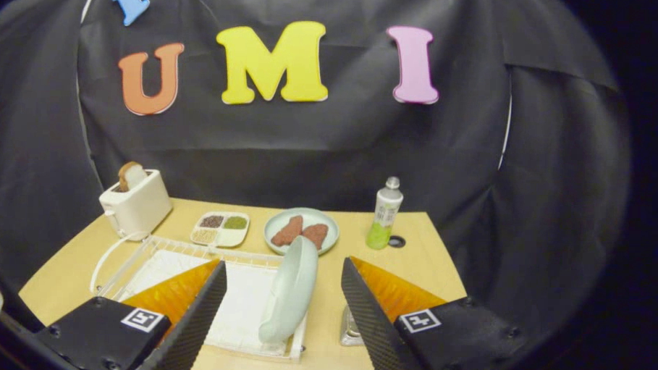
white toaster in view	Yep
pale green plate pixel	(292,292)
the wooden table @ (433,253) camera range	569 mm
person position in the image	Person not found
